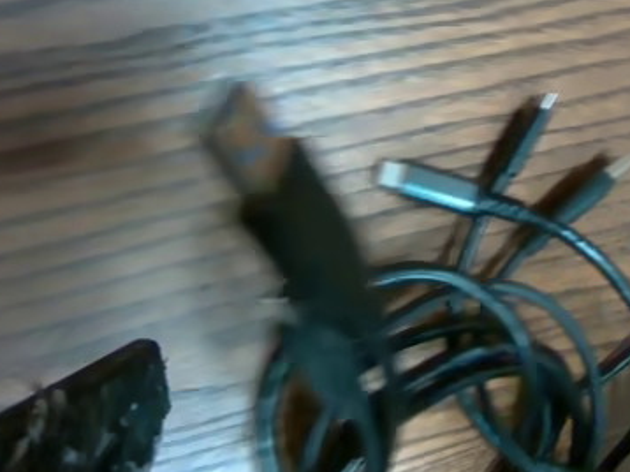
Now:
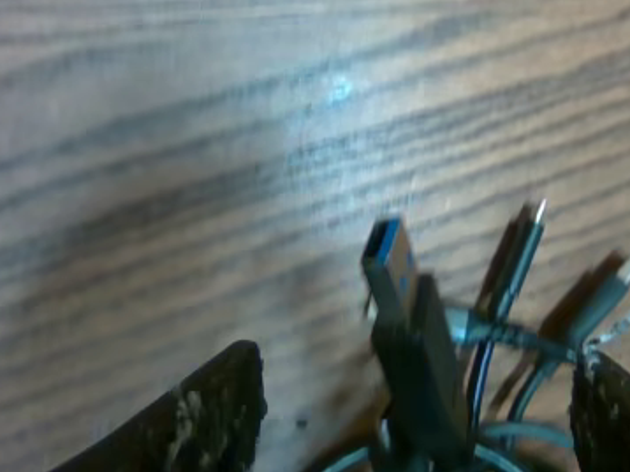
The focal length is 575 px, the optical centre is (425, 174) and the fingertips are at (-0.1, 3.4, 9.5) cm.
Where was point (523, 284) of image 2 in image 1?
[524, 168]
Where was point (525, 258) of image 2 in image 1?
[525, 144]
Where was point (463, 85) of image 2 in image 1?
out of view
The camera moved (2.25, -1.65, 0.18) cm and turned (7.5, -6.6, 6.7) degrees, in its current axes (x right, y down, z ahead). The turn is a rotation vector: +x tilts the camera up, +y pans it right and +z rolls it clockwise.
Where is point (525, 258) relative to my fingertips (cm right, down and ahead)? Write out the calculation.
In image 1: (525, 144)
Lens distortion: small
Without the rotation = (525, 144) rotated by (-7.5, 6.6, -6.7) degrees = (595, 204)
Shift in x = 595 − 525 = 70 px
Pixels from centre = 595 − 425 = 170 px
Depth = (focal length × move right − pixels from centre × move ahead) / shift = (575 × 2.25 − 170 × 0.18) / 70 = (1293.75 − 30.6) / 70 = 1263.15 / 70 = 18.0 cm
Right of the camera = (x − centre x) × depth / focal length = (525 − 425) × 18.0 / 575 = 3.1 cm
Down from the camera = (y − centre y) × depth / focal length = (258 − 174) × 18.0 / 575 = 2.6 cm
Offset = (right, down, depth) − fingertips = (3.1, 2.6, 18.0) − (-0.1, 3.4, 9.5) = (3.2, -0.8, 8.5) cm
Between the fingers? no
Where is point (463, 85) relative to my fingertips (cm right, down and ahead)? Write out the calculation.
In image 1: out of view, so can't triangulate
Estimated depth ≈ 17.4 cm
Right of the camera = (x − centre x) × depth / focal length = (463 − 425) × 17.4 / 575 = 1.1 cm
Down from the camera = (y − centre y) × depth / focal length = (85 − 174) × 17.4 / 575 = -2.7 cm
Offset = (right, down, depth) − fingertips = (1.1, -2.7, 17.4) − (-0.1, 3.4, 9.5) = (1.2, -6.1, 7.9) cm
Between the fingers? no
